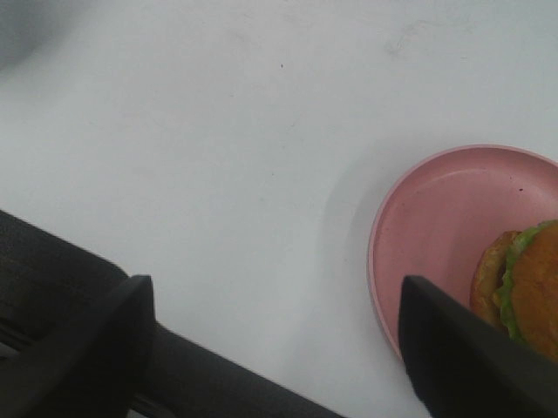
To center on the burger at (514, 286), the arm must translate right.
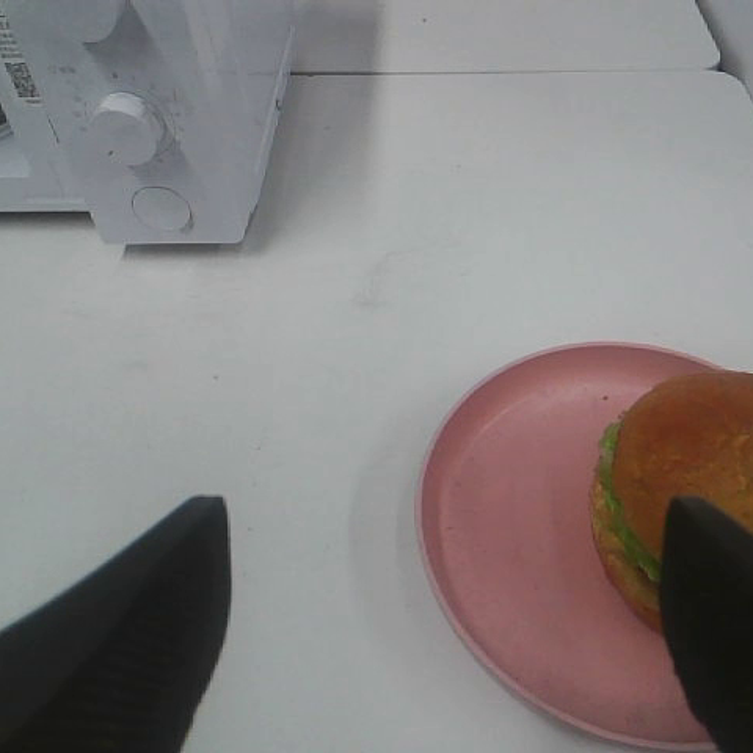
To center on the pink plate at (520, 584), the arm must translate right.
